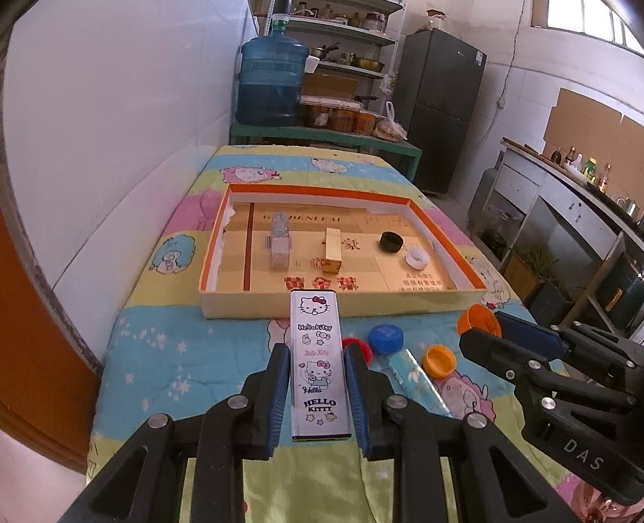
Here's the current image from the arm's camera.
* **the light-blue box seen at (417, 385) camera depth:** 184 mm
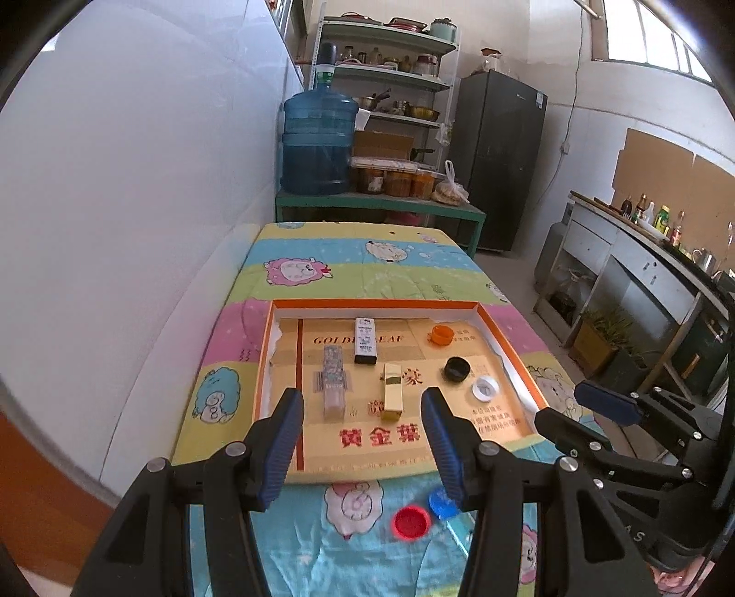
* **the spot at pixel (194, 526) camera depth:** 152 mm
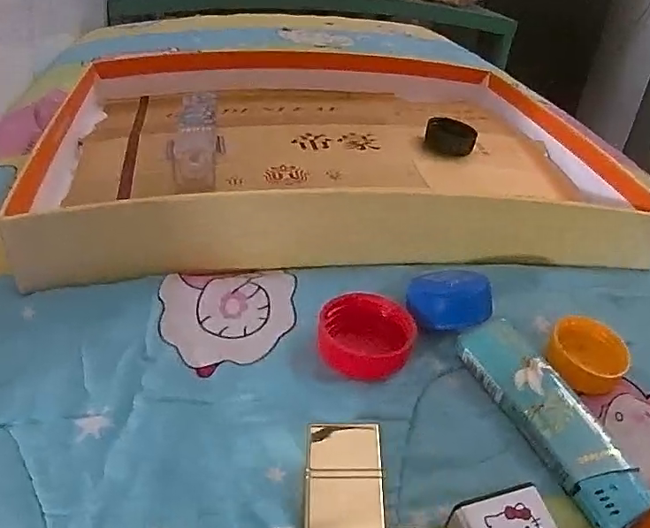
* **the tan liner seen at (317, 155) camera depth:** 289 mm
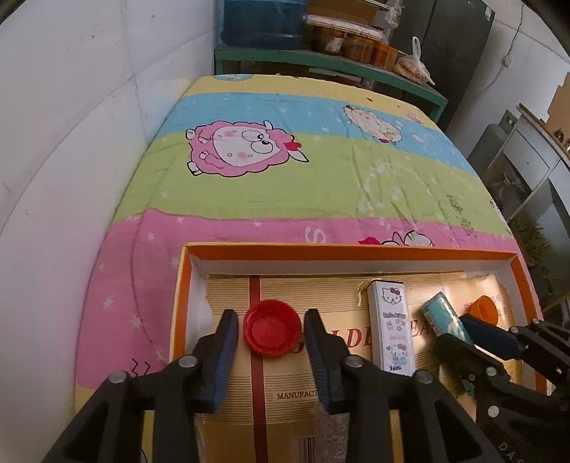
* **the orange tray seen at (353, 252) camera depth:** 131 mm
